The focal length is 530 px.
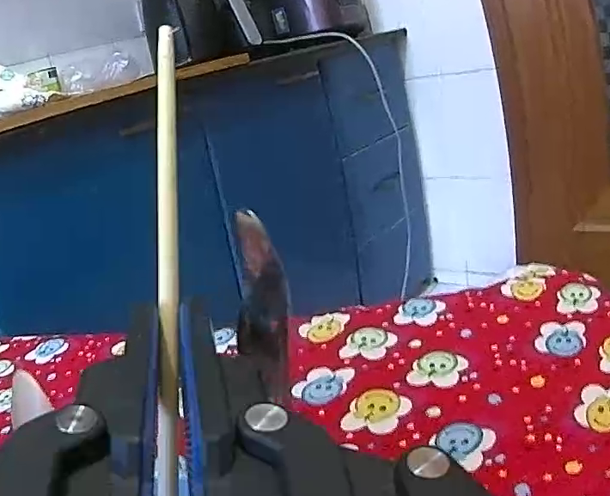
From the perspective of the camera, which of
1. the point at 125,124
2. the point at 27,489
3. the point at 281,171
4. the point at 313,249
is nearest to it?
the point at 27,489

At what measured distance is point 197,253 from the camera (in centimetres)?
93.0

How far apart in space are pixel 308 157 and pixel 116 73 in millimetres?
453

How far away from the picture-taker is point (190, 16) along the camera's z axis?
1.089m

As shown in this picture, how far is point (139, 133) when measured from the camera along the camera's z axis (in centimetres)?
80.7

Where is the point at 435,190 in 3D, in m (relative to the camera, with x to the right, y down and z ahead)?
(0.396, -0.161, 1.551)

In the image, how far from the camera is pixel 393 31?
1351 millimetres

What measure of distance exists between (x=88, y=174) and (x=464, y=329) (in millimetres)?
609

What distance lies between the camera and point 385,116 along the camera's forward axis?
137.1cm

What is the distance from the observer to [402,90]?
144.0cm

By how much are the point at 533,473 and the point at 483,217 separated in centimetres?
134.4

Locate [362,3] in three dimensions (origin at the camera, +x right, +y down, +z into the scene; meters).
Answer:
(0.192, -0.670, 1.367)

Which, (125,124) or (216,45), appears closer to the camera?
(125,124)

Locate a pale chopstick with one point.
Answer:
(167,188)

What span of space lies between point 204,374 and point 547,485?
0.670 feet

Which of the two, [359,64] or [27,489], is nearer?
[27,489]

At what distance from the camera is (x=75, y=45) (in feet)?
3.873

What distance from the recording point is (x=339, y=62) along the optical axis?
1.200 metres
